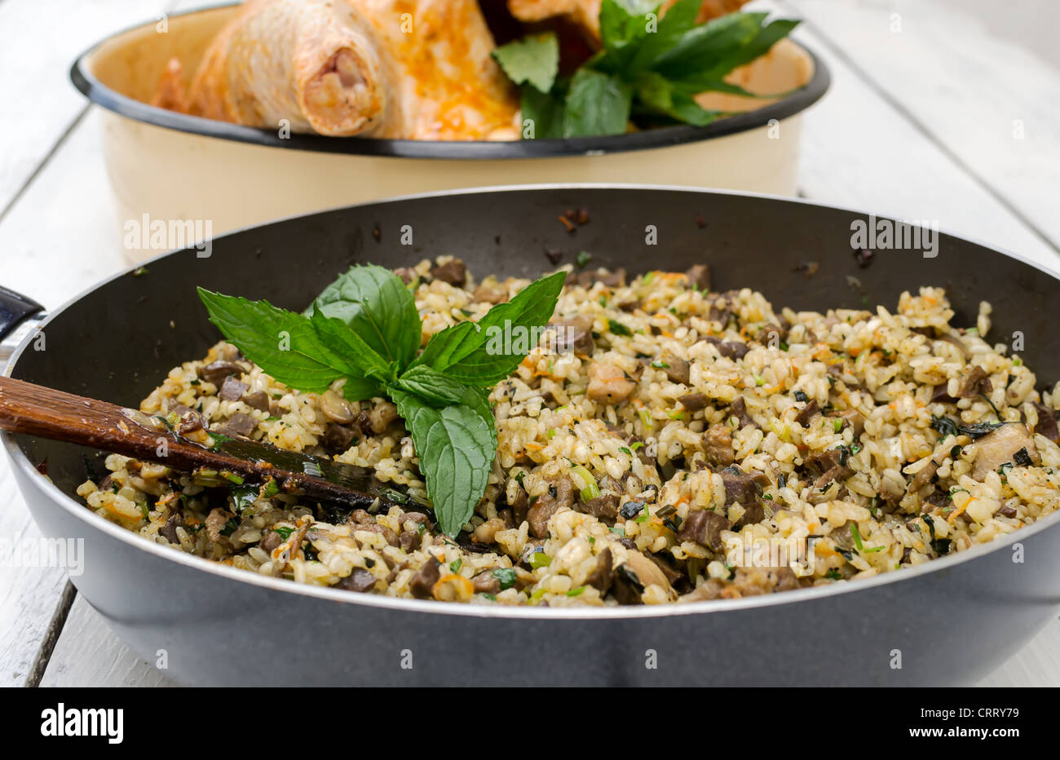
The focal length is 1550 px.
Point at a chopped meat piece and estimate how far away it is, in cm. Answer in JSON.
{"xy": [1003, 448], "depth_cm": 38.4}
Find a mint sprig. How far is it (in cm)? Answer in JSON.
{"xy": [392, 368], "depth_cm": 39.7}
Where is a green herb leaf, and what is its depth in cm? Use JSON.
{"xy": [281, 342], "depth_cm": 38.7}
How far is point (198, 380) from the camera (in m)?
0.42
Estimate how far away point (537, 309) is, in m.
0.38
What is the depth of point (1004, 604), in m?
0.31
